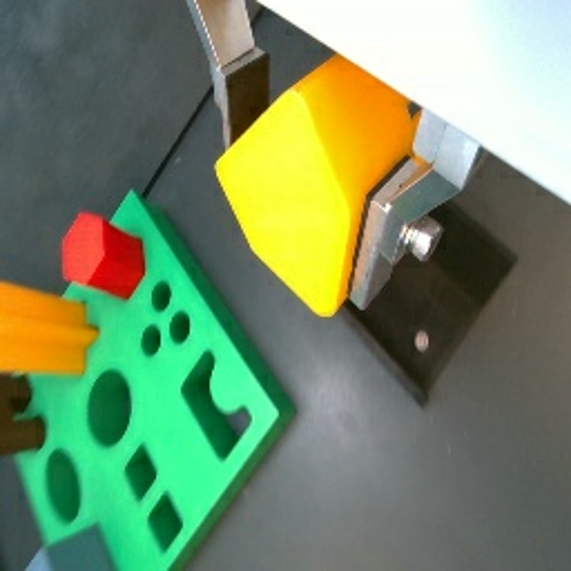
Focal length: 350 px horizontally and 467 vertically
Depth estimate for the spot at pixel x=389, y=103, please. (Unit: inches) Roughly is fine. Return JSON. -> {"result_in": 5}
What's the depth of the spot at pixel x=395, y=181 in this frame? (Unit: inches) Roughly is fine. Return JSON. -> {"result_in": 4}
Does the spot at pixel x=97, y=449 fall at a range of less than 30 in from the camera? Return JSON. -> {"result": true}
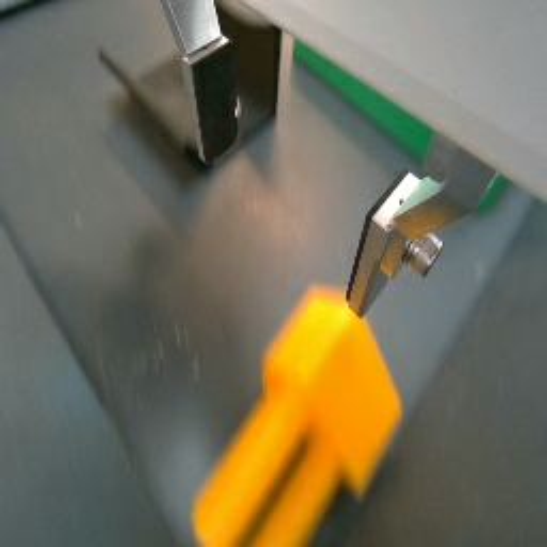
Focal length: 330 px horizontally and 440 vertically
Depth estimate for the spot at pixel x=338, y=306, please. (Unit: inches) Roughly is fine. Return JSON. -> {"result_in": 6}
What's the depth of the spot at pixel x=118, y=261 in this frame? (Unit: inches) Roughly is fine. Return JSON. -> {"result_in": 9}
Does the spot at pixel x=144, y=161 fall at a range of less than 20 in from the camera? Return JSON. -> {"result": true}
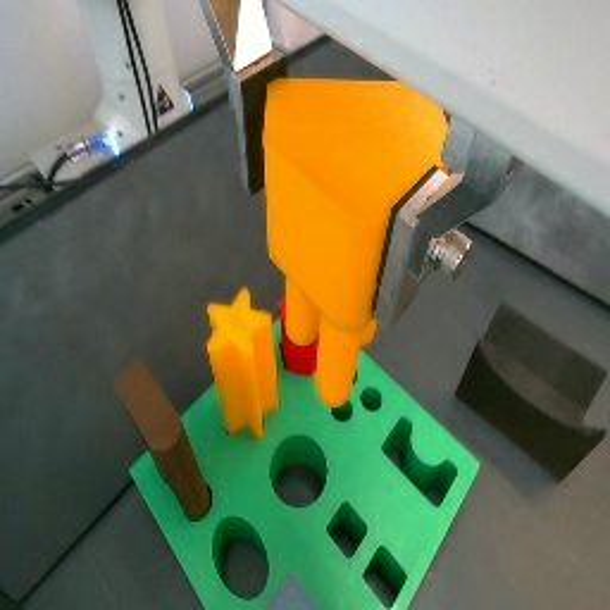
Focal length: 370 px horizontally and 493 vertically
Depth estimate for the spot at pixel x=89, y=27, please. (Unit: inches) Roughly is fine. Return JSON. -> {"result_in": 19}
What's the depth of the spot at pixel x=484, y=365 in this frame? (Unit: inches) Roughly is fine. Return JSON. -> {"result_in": 15}
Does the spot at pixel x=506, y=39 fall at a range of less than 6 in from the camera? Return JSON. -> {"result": true}
